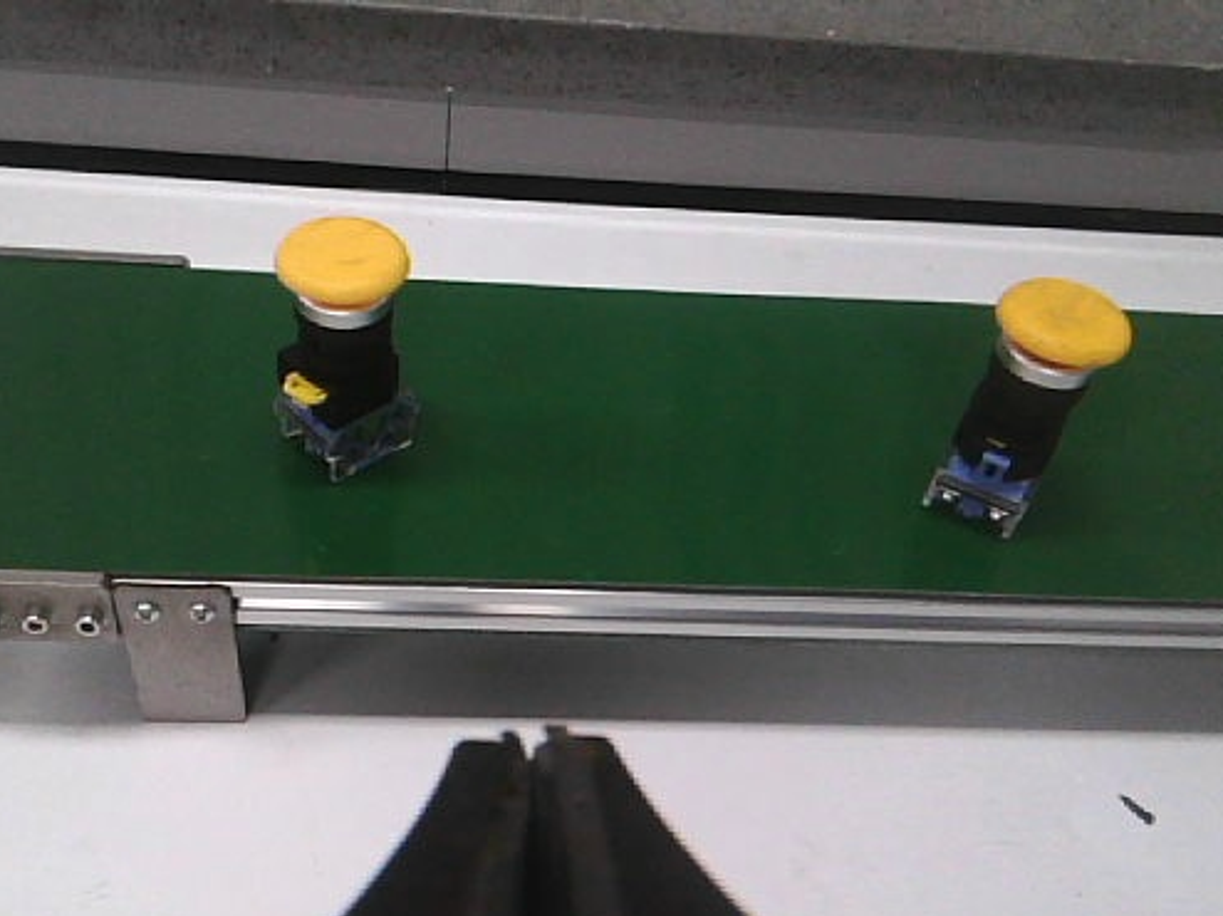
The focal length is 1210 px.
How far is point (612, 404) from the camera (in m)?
0.420
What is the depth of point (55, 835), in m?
0.370
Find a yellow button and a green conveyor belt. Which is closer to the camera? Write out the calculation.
Yellow button: at (332, 261), depth ≈ 34.2 cm
Green conveyor belt: at (617, 439), depth ≈ 40.8 cm
Comparison: 34.2 < 40.8
Closer: yellow button
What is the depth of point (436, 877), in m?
0.089
